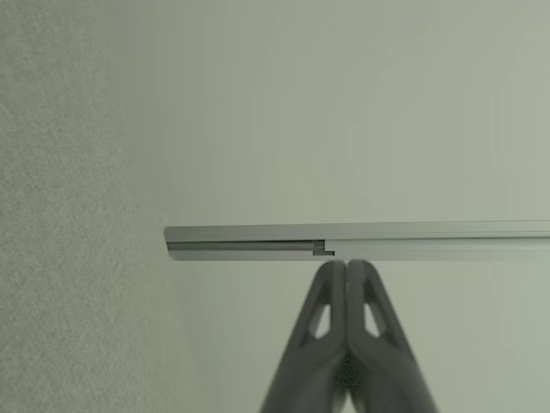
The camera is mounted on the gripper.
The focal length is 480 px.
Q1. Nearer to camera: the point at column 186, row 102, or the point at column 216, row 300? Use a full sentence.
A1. Measured from the camera, the closer of the point at column 186, row 102 and the point at column 216, row 300 is the point at column 186, row 102.

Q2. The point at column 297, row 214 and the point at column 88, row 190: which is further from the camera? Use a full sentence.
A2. Of the point at column 297, row 214 and the point at column 88, row 190, the one with the larger depth is the point at column 297, row 214.

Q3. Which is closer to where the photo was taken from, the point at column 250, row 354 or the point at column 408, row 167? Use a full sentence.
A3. Comparing how far the point at column 250, row 354 and the point at column 408, row 167 are from the camera, the nearer is the point at column 408, row 167.

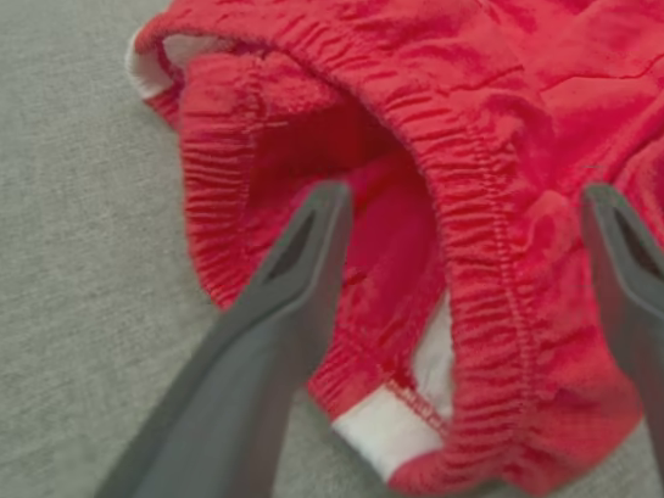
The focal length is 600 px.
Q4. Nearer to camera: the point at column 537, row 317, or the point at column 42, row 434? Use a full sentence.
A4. Measured from the camera, the closer of the point at column 537, row 317 and the point at column 42, row 434 is the point at column 537, row 317.

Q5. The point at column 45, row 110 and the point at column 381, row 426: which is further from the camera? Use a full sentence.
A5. Of the point at column 45, row 110 and the point at column 381, row 426, the one with the larger depth is the point at column 45, row 110.

